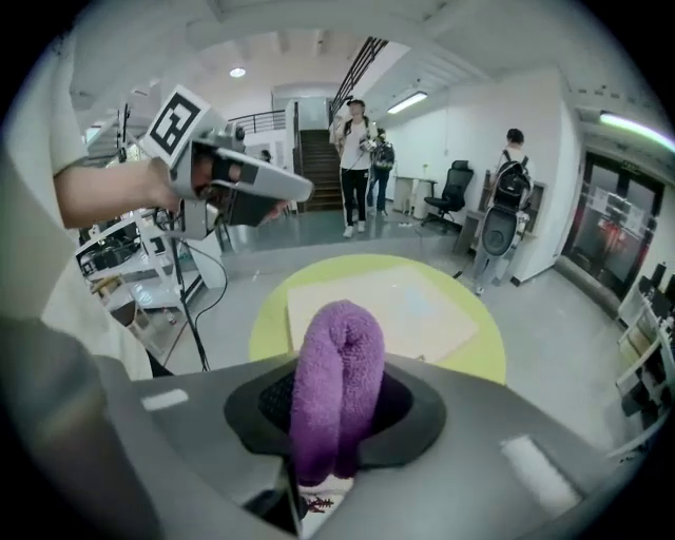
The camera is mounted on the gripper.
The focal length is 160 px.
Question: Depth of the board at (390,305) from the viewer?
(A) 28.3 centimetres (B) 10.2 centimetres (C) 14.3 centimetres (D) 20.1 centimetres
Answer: (A) 28.3 centimetres

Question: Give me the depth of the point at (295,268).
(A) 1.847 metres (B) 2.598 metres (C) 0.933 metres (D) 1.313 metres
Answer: (A) 1.847 metres

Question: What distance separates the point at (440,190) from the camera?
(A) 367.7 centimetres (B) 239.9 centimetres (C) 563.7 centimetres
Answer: (B) 239.9 centimetres

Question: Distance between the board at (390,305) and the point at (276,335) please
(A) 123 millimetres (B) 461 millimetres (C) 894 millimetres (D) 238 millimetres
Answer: (D) 238 millimetres

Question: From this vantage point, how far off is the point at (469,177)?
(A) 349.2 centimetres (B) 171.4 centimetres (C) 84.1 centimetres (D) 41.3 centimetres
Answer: (B) 171.4 centimetres

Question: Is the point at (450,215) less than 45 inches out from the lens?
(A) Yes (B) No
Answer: (B) No

